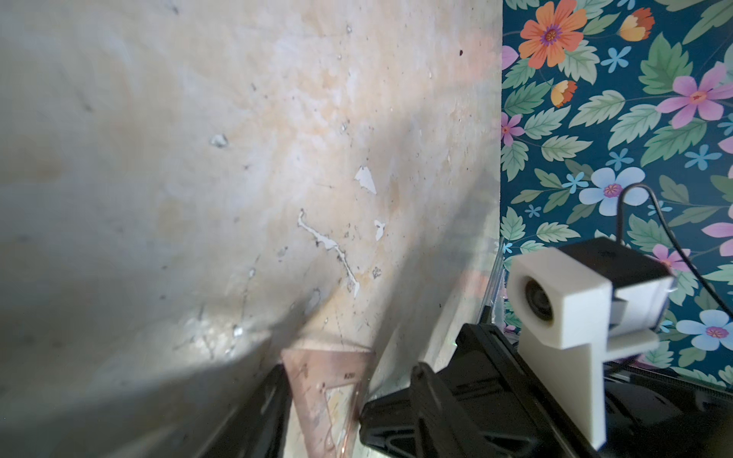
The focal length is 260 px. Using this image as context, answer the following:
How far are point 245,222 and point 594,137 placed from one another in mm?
623

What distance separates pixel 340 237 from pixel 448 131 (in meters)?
0.147

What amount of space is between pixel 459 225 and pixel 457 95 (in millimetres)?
110

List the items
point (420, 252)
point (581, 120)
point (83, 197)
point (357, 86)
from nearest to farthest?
point (83, 197) < point (357, 86) < point (420, 252) < point (581, 120)

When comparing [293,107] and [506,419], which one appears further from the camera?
[506,419]

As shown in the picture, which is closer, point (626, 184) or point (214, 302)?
point (214, 302)

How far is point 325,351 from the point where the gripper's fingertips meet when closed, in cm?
1.4

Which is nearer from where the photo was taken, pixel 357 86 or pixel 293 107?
pixel 293 107

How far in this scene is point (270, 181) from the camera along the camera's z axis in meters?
0.077

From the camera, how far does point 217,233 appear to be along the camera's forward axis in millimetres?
66

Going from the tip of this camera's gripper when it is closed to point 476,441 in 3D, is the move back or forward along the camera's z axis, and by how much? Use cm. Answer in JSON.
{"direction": "back", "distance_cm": 3.6}

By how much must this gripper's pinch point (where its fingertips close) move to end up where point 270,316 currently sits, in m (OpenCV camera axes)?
(-0.026, -0.025, -0.015)

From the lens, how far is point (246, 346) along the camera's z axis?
74 mm

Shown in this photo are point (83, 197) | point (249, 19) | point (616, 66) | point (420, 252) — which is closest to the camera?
point (83, 197)

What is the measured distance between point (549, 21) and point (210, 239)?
614 mm

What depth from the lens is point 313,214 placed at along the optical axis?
92mm

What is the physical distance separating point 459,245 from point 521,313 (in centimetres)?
15.4

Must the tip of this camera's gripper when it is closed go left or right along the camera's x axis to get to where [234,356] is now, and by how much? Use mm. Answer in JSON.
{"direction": "left", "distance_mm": 33}

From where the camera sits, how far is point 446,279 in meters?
0.230

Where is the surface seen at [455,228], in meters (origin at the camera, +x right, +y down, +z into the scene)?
(0.096, -0.002, 0.240)

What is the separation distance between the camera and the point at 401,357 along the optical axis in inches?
6.43

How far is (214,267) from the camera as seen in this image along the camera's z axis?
66mm

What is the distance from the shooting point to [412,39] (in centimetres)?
14.3

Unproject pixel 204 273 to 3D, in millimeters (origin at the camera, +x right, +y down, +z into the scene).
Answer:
(-38, 10, 64)

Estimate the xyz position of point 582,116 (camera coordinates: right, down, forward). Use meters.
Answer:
(0.409, -0.192, 0.456)

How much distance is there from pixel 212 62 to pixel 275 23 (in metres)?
0.024

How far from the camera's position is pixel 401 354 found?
16.2cm
